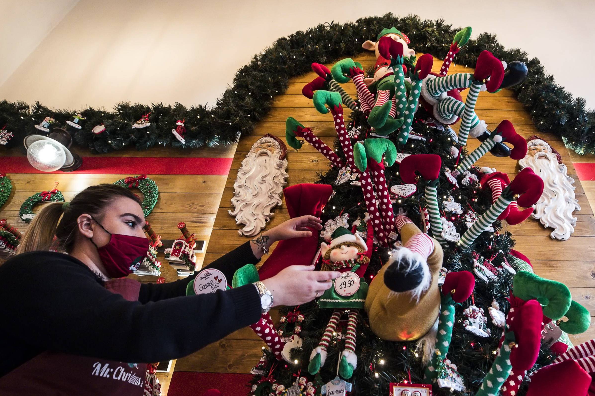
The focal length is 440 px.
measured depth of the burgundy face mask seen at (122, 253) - 975 millimeters
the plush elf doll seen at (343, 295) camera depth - 1106 millimeters
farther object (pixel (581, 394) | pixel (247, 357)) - pixel (247, 357)
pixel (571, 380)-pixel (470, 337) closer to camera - pixel (571, 380)
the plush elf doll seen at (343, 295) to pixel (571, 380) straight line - 547 millimeters
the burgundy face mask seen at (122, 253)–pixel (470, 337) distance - 885 millimeters
